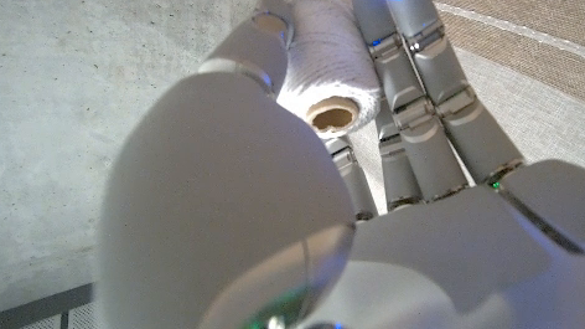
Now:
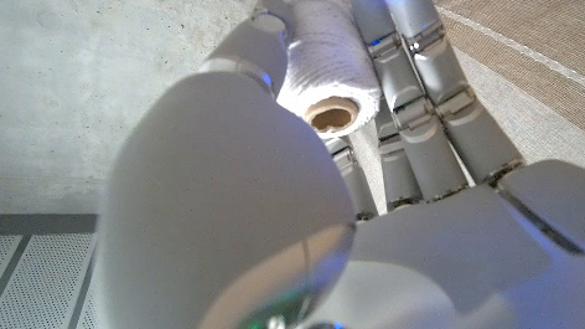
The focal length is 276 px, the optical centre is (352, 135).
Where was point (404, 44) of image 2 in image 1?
moved
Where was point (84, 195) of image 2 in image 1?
[31, 279]
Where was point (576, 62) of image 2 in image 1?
[473, 4]
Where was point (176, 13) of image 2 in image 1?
[84, 53]
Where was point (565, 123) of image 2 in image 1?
[476, 58]
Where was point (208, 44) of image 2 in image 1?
[131, 77]
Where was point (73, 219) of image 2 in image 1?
[25, 309]
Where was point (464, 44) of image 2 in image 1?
hidden
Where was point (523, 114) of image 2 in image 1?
hidden
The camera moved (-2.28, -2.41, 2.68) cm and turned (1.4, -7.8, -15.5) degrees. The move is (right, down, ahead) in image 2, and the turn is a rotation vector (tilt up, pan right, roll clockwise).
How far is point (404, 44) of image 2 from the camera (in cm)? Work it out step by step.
Same point in image 1: it moved, so can't triangulate
Depth by eye: about 11.6 cm
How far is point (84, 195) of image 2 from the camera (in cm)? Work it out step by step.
Same point in image 1: (31, 279)
Lens distortion: small, but non-square pixels can throw off triangulation
Depth by eye: about 106.4 cm
